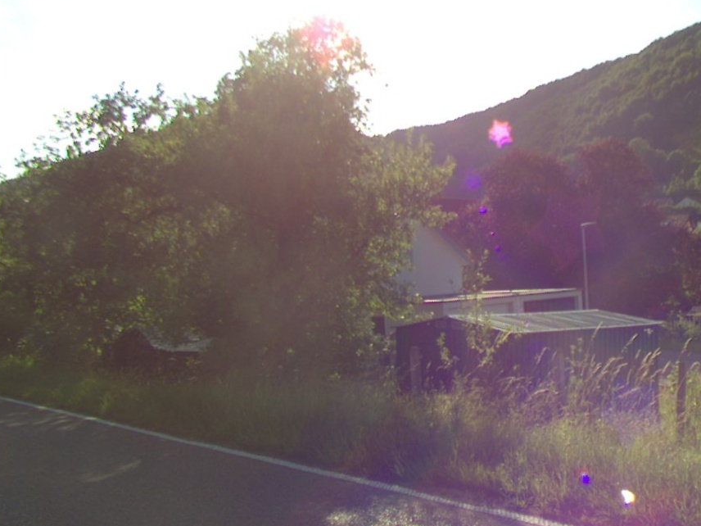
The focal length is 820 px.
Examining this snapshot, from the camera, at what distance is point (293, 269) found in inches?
438

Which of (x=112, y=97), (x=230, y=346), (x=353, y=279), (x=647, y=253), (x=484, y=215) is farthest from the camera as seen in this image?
(x=484, y=215)

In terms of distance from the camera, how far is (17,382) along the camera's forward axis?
1430 centimetres

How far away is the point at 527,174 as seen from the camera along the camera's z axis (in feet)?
133

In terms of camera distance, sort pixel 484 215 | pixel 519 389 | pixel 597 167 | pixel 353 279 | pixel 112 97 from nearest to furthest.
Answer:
pixel 519 389 → pixel 353 279 → pixel 112 97 → pixel 597 167 → pixel 484 215

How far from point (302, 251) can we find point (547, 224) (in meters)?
29.7

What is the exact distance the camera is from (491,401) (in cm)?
914

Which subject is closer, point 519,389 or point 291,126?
point 519,389

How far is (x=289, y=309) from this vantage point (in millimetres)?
12320

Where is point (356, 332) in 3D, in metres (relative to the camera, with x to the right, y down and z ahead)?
(0.12, 1.02, 12.61)

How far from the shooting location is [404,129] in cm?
1185

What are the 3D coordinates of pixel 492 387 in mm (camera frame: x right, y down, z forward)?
(1645, 1406, 9328)

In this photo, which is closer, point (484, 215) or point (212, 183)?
point (212, 183)

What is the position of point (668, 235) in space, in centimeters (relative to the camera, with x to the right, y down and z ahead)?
(1582, -135, 3880)

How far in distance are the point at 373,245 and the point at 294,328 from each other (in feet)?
5.50

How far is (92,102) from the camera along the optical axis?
18776 millimetres

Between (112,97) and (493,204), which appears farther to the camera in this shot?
(493,204)

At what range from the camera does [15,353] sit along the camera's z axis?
2187cm

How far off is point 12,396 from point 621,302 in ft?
95.4

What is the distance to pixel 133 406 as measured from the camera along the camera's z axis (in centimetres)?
1060

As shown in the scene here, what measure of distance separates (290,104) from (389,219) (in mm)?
2107

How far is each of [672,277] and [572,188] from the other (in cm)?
689

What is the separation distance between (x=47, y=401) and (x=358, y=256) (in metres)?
4.61
